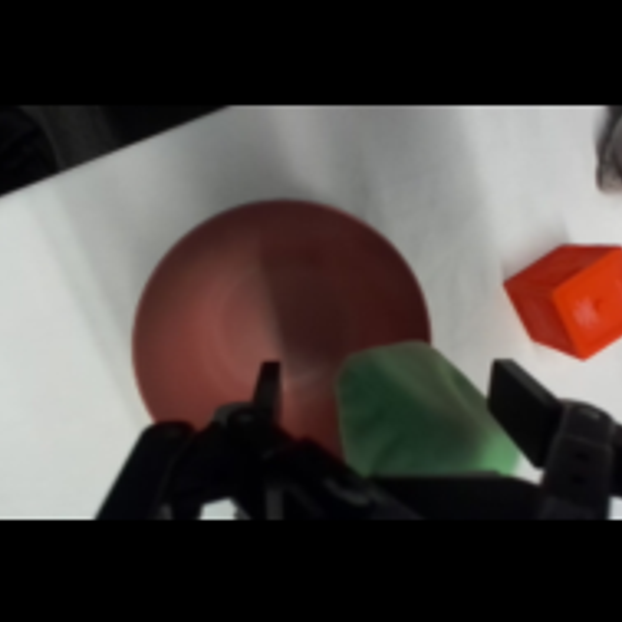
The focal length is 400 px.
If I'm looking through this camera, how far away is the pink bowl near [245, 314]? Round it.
28cm

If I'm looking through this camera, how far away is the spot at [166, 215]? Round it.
27cm

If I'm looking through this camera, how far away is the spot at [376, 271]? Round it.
26cm

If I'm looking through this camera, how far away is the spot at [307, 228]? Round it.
25cm

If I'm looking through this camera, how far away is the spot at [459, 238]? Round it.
29cm

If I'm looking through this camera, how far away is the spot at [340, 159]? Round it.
28cm

